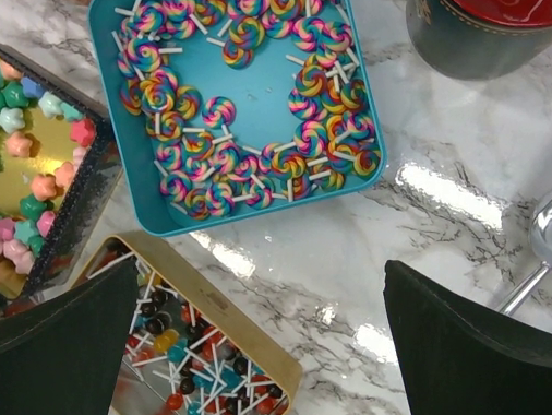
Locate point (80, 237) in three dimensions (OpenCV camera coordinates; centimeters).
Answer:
(-17.1, 2.6, 37.3)

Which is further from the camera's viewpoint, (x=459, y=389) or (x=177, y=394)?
(x=177, y=394)

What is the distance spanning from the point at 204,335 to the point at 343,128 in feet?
0.658

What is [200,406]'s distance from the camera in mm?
359

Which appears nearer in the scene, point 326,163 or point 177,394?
point 326,163

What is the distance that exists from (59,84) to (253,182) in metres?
0.178

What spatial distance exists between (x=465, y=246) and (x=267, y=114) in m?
0.182

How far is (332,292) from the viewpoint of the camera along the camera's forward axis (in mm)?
342

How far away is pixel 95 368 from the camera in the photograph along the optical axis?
11.3cm

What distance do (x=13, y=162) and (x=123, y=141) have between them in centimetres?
15.6

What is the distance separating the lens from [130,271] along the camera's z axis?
0.142m

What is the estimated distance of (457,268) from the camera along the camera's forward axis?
12.57 inches

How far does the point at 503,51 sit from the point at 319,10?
14.0cm

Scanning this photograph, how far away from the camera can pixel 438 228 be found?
0.321m

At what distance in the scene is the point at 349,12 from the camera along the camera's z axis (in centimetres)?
26.9

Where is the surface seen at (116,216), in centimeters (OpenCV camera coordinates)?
(-14.2, 0.8, 38.0)

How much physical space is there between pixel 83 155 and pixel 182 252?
0.378ft

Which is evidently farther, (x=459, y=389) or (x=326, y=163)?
(x=326, y=163)

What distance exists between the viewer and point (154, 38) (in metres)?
0.333

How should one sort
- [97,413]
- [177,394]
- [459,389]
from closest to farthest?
[459,389], [97,413], [177,394]

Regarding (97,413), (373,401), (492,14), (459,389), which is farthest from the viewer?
(373,401)

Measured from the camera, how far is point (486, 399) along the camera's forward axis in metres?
0.075

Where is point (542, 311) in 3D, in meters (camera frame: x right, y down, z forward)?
(0.195, 0.076, 0.308)
